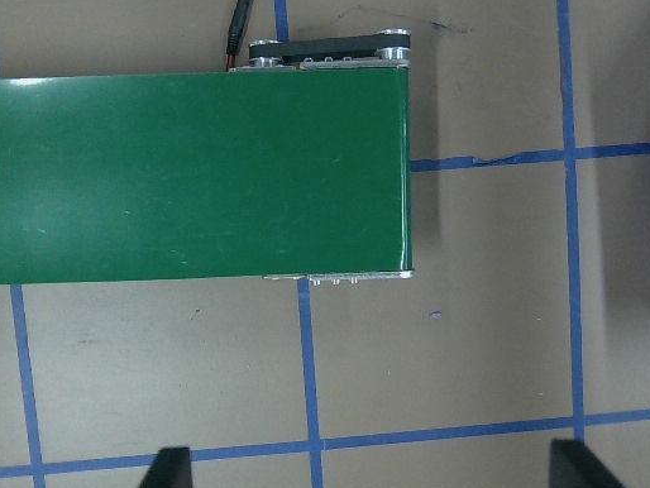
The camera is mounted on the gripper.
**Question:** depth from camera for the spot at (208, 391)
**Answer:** 514 mm

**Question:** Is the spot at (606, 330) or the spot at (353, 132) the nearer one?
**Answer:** The spot at (353, 132)

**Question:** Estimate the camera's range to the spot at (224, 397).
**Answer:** 515 mm

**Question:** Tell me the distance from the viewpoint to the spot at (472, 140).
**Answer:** 497 mm

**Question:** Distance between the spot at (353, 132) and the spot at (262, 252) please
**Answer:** 111 mm

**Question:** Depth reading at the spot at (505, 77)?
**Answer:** 492 mm

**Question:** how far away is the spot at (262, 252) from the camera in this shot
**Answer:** 434 mm

